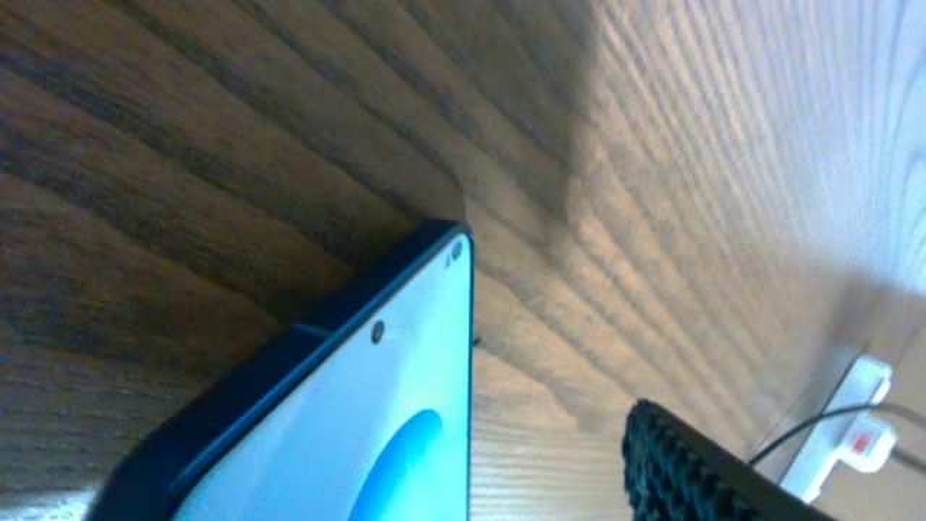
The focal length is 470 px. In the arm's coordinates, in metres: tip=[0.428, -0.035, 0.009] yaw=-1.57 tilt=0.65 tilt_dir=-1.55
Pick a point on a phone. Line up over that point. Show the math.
Phone: pixel (323, 436)
Where the gripper would land: (440, 405)
Error right in the image ≈ -0.028 m
Error up in the image ≈ 0.018 m (measured in the arm's xy plane; from this camera angle, the point appears below the landing spot)
Image right, in the arm's axes = (cos(yaw), sin(yaw)) = (cos(-1.57), sin(-1.57)) = (0.001, -1.000)
Image up, in the arm's axes = (-sin(yaw), cos(yaw)) = (1.000, 0.001)
Move = error right × image right + error up × image up = -0.028 × (0.001, -1.000) + 0.018 × (1.000, 0.001) = (0.018, 0.028) m
Target = tip + move = (0.428, -0.035) + (0.018, 0.028) = (0.446, -0.007) m
Distance to move = √(0.018² + 0.028²) = 0.033 m
Lined up before moving (within 0.02 m)? 0.033 ≥ 0.02, so no
